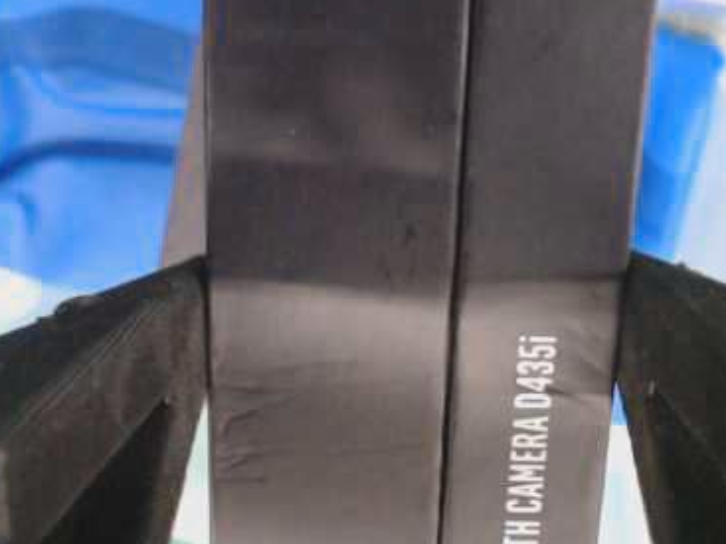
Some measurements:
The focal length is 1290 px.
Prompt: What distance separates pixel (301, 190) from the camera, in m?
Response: 0.142 m

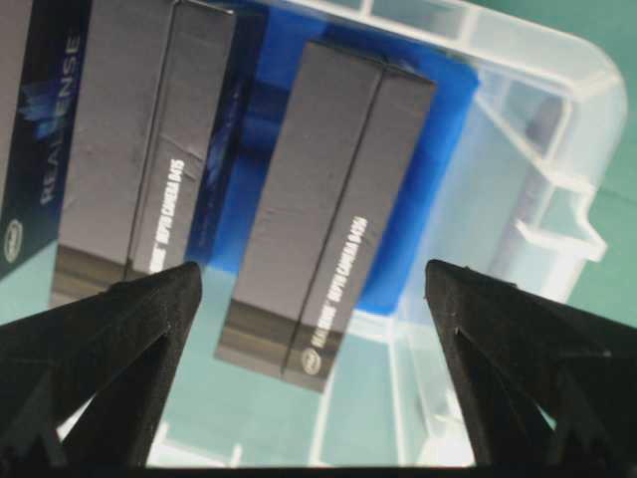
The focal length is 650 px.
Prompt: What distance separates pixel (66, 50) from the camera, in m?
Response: 0.296 m

